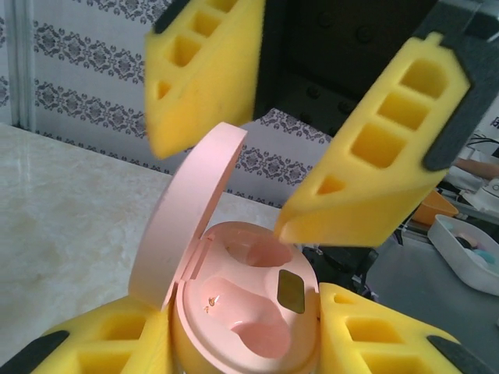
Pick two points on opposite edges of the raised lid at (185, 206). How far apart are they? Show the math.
Physical size ≈ 4.8 cm
Opposite edges: (140, 298), (226, 125)
Apparent size = sqrt((226 - 140)^2 + (298 - 125)^2) = 193 px
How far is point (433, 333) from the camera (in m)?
0.063
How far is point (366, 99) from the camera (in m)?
0.079
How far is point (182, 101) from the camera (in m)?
0.093
